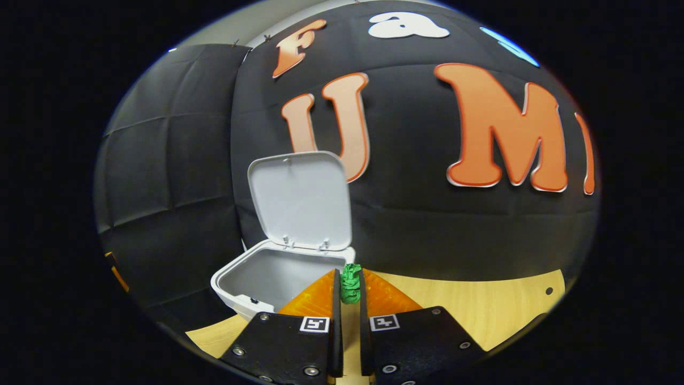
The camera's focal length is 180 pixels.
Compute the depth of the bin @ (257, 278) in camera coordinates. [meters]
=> 0.272 meters
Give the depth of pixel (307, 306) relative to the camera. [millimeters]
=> 83 millimeters
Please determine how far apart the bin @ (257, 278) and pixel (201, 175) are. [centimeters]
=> 53.1 centimeters
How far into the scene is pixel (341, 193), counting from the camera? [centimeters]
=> 27.0 centimeters
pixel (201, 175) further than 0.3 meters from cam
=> Yes
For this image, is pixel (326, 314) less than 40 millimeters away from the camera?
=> No
